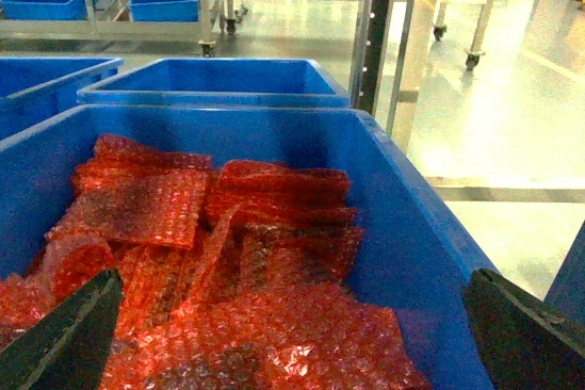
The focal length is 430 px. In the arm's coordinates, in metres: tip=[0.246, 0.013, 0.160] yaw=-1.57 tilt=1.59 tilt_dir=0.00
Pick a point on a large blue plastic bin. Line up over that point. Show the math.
Large blue plastic bin: pixel (420, 250)
Spot straight below the gripper: below the image
Offset right in the image ≈ 0.090 m
Offset up in the image ≈ 0.127 m
Image right, in the arm's axes = (cos(yaw), sin(yaw)) = (cos(-1.57), sin(-1.57)) = (0.001, -1.000)
Image up, in the arm's axes = (-sin(yaw), cos(yaw)) = (1.000, 0.001)
Move = offset right * image right + offset up * image up = 0.090 * (0.001, -1.000) + 0.127 * (1.000, 0.001) = (0.127, -0.090) m
Target = tip + move = (0.246, 0.013) + (0.127, -0.090) = (0.373, -0.077) m
Length of the move = sqrt(0.127^2 + (-0.090)^2) = 0.156 m
Lined up before the move (within 0.02 m)? 0.156 >= 0.02, so no
